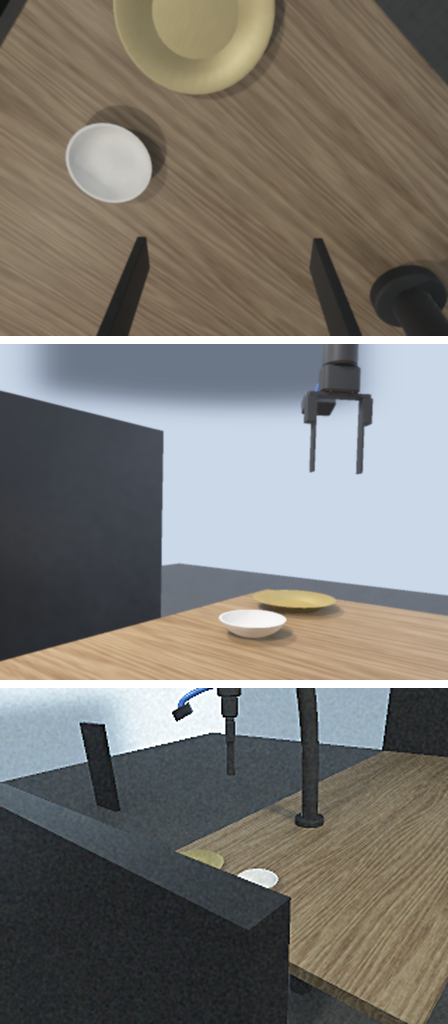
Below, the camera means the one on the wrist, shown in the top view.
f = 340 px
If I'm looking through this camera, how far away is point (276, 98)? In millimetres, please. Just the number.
354

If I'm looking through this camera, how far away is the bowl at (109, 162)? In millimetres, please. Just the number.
385

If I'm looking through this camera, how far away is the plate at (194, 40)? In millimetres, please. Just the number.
330

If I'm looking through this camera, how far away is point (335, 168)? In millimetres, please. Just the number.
383

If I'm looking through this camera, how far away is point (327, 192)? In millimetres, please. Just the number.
395

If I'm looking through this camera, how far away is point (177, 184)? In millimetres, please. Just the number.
398

